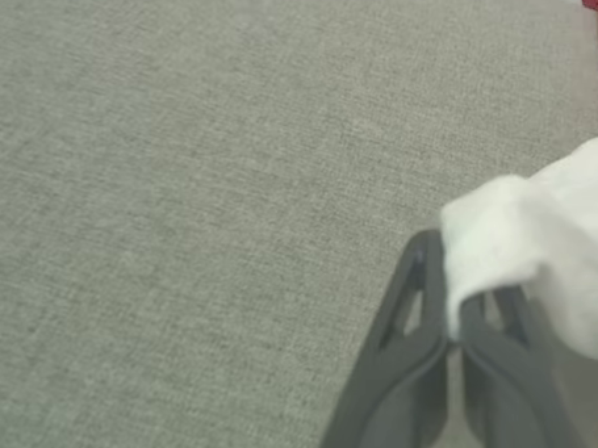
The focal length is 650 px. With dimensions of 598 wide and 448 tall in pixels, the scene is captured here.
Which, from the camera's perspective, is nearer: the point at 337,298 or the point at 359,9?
the point at 337,298

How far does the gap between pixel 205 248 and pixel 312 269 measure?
29 mm

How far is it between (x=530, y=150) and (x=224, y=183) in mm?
110

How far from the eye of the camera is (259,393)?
16.2 cm

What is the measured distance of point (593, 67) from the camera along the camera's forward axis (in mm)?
285

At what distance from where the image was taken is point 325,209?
0.203 metres

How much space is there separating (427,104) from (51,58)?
12.8 centimetres

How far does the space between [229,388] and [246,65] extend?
13.0 centimetres

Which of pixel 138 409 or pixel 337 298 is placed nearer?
pixel 138 409

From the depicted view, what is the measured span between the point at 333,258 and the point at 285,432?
0.052m

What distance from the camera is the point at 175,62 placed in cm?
24.6

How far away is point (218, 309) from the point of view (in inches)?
6.98

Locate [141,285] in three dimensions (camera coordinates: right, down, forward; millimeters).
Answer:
(-38, 16, 181)

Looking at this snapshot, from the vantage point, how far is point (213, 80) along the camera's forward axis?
24.1 cm

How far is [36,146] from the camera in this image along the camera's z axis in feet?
0.696

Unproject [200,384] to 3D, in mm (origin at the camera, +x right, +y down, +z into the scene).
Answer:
(-22, 38, 164)

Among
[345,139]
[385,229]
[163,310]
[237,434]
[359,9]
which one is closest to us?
[237,434]

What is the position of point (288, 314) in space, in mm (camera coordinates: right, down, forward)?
(-2, 24, 177)

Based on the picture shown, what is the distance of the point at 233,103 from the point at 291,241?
6.4 cm

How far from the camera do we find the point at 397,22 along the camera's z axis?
0.288m

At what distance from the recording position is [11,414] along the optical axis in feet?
0.522

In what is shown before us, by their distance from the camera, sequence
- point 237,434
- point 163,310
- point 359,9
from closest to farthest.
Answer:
point 237,434, point 163,310, point 359,9

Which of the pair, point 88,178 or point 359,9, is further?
point 359,9
